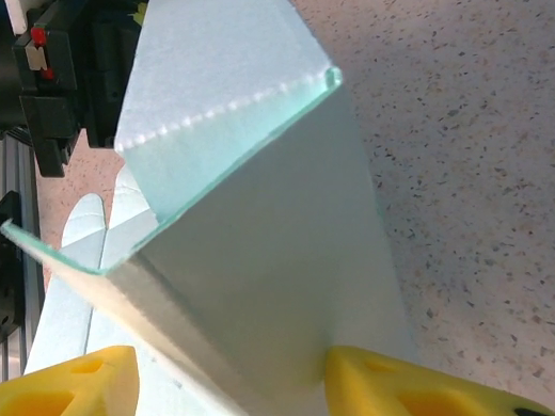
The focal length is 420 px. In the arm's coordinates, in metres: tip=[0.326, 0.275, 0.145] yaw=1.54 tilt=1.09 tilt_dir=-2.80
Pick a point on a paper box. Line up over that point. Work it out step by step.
Paper box: at (244, 250)
Where the gripper would land: (399, 405)
Offset right in the image: about 0.023 m (measured parallel to the ground, though from here the point appears left of the landing spot)
Offset up in the image: about 0.012 m
Image right, in the arm's axes = (cos(yaw), sin(yaw)) = (cos(1.54), sin(1.54)) = (0.031, 1.000)
Image up, in the arm's axes = (-sin(yaw), cos(yaw)) = (-1.000, 0.031)
Move = offset right * image right + offset up * image up = 0.023 * (0.031, 1.000) + 0.012 * (-1.000, 0.031) = (-0.011, 0.023) m
Goal = tip + move = (0.326, 0.275) + (-0.011, 0.023) = (0.315, 0.298) m
Length of the move = sqrt((-0.011)^2 + 0.023^2) = 0.025 m
Lined up before the move (within 0.02 m)? 0.025 >= 0.02, so no
